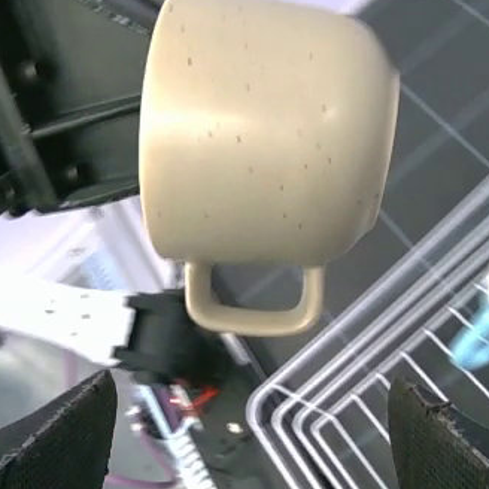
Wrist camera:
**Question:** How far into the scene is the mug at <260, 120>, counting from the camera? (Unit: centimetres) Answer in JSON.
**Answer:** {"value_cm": 11.8}

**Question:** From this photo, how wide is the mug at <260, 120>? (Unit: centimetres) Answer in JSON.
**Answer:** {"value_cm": 5.4}

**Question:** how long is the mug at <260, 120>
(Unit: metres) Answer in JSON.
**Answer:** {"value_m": 0.080}

